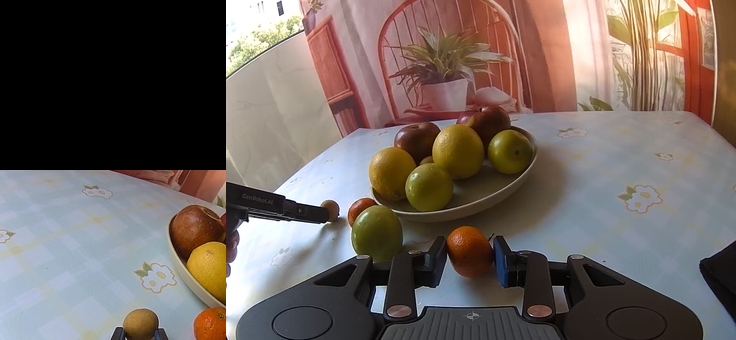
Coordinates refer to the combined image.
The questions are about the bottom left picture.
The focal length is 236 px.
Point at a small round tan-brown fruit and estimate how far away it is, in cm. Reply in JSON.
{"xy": [140, 325], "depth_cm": 14.6}
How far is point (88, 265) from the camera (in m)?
0.208
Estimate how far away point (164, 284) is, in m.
0.226
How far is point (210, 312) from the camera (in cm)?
18.5
